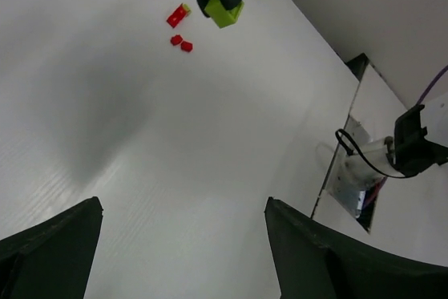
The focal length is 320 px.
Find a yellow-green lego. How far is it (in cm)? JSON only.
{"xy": [224, 18], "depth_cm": 18.3}
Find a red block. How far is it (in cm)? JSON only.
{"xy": [187, 46], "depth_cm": 46.4}
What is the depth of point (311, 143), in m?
0.557
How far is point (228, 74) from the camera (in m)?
0.498
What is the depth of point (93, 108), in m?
0.368
